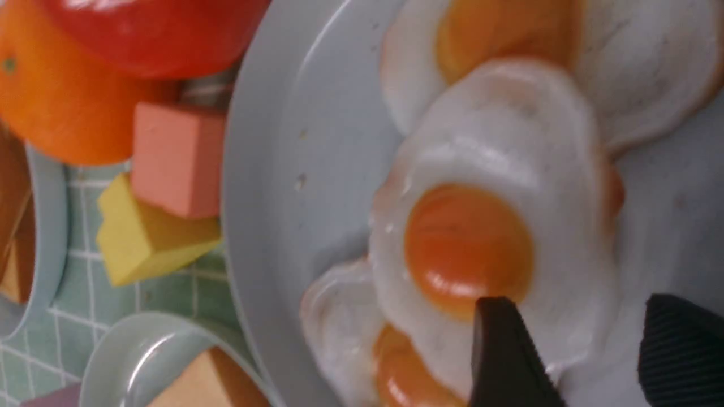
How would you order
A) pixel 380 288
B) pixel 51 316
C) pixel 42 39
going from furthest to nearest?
pixel 51 316 > pixel 42 39 > pixel 380 288

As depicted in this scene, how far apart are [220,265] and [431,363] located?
0.378 ft

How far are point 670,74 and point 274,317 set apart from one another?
0.15 metres

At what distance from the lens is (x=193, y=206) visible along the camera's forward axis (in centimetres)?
18.5

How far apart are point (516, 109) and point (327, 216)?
0.08 m

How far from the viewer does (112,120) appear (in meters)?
0.20

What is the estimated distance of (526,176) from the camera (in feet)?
0.42

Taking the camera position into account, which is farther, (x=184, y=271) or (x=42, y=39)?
(x=184, y=271)

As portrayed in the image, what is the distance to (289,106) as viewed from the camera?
182 millimetres

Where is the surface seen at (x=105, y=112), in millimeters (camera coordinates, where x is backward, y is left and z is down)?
(-196, 102, -38)

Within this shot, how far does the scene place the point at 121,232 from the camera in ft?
0.67

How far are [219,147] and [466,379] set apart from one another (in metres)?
0.12

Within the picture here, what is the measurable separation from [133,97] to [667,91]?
0.594 ft

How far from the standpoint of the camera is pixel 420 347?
5.91 inches

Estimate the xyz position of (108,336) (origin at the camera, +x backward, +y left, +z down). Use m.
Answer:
(-0.247, 0.126, 0.059)

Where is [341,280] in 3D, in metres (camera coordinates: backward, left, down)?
(-0.178, 0.011, 0.024)

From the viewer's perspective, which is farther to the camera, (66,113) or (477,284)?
(66,113)

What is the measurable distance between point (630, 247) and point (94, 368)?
0.25m

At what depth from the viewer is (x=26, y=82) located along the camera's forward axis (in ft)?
0.62

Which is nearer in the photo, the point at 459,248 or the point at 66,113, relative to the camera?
the point at 459,248

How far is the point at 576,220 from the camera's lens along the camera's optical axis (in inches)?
4.79

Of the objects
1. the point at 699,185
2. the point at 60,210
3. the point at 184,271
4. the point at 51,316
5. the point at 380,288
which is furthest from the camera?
the point at 51,316

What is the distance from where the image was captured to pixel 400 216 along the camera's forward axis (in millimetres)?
149
